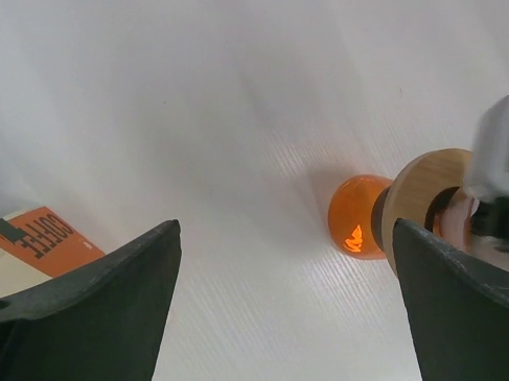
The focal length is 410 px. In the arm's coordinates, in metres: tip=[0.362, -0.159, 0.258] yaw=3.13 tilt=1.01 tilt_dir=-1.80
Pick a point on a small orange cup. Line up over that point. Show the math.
Small orange cup: at (357, 229)
Going straight down, the gripper lands at: (203, 221)
Gap right in the picture ≈ 0.143 m
Gap up in the picture ≈ -0.009 m
Picture right, in the arm's axes = (cos(yaw), sin(yaw)) = (cos(3.13), sin(3.13)) = (-1.000, 0.012)
Picture up, in the arm's axes = (-sin(yaw), cos(yaw)) = (-0.012, -1.000)
Move = gap right × picture right + gap up × picture up = 0.143 × (-1.000, 0.012) + (-0.009) × (-0.012, -1.000) = (-0.143, 0.011) m
New position = tip + move = (0.362, -0.159) + (-0.143, 0.011) = (0.219, -0.148) m
Length of the move = √((-0.143)² + 0.011²) = 0.143 m
Lined up to begin with (within 0.02 m)? 0.143 ≥ 0.02, so no
